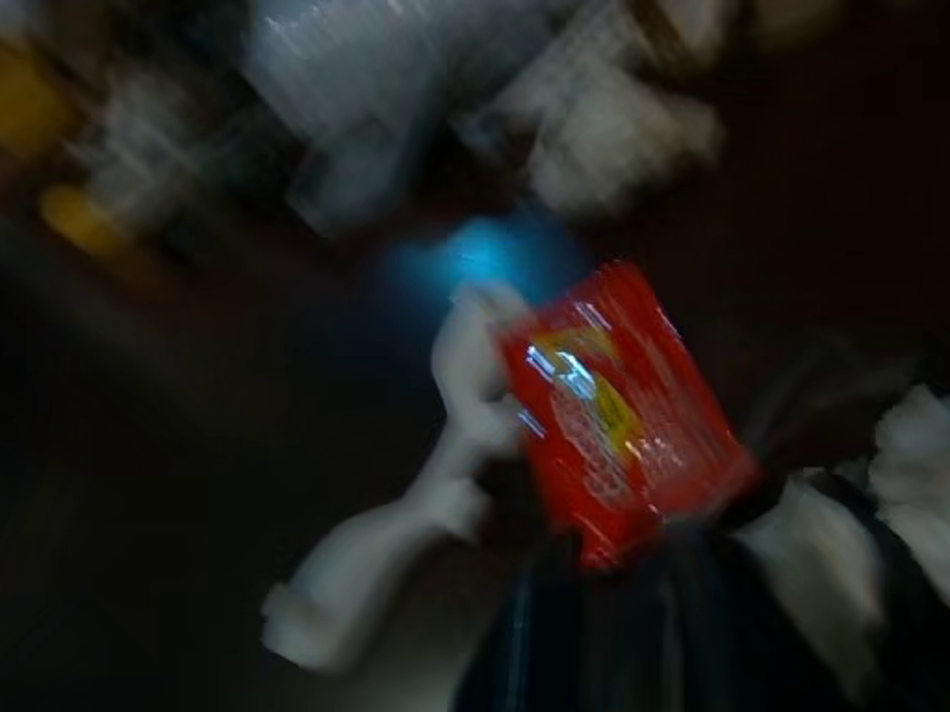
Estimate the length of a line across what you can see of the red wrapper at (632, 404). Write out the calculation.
Actual size ~ 4.6 cm
Edges: (531, 464), (697, 366)
Size in pixels = sqrt((697 - 531)**2 + (464 - 366)**2) = 193 px
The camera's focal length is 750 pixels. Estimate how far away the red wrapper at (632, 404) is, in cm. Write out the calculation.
Distance = focal length * actual size / size in pixels = 750 * 4.6 / 193 = 17.9 cm
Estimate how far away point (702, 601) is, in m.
0.082
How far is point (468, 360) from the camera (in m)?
0.202
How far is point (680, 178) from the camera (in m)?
0.225
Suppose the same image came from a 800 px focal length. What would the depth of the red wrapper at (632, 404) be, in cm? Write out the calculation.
Distance = focal length * actual size / size in pixels = 800 * 4.6 / 193 = 19.1 cm
